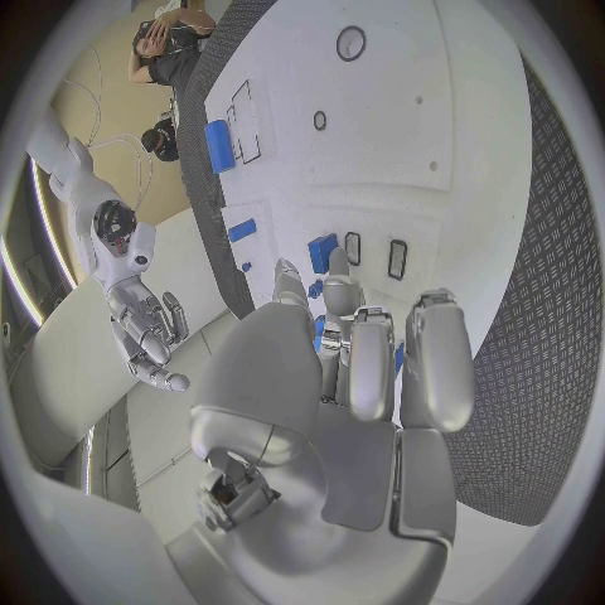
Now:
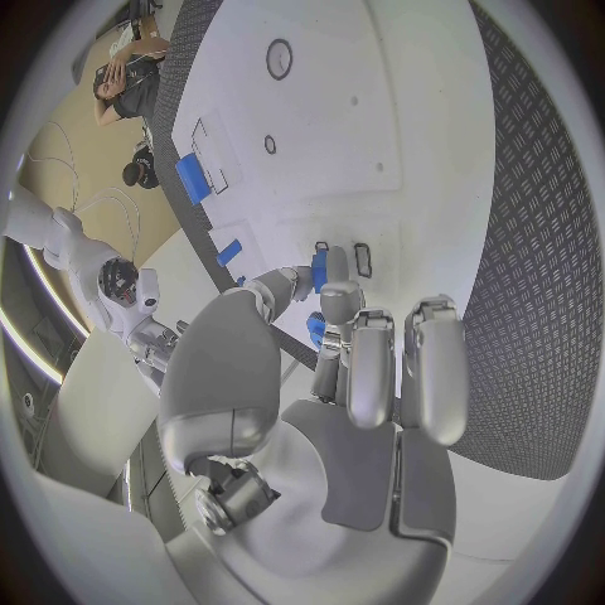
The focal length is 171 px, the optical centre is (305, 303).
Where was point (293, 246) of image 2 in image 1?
[317, 234]
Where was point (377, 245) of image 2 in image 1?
[417, 244]
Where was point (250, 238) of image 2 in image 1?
[267, 220]
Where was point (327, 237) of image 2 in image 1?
[361, 229]
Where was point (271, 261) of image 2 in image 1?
[286, 248]
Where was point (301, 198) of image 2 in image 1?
[342, 182]
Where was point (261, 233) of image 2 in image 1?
[283, 217]
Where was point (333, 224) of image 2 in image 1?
[371, 216]
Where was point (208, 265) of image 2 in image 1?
[211, 248]
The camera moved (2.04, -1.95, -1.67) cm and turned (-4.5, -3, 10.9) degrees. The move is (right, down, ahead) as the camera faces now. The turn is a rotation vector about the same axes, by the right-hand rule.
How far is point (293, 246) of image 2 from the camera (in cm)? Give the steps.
Same point in image 1: (317, 234)
Lens distortion: too large to triangulate
Depth ~ 16.5 cm
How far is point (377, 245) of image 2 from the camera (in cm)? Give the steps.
Same point in image 1: (417, 244)
Lens distortion: too large to triangulate
Depth ~ 10.4 cm
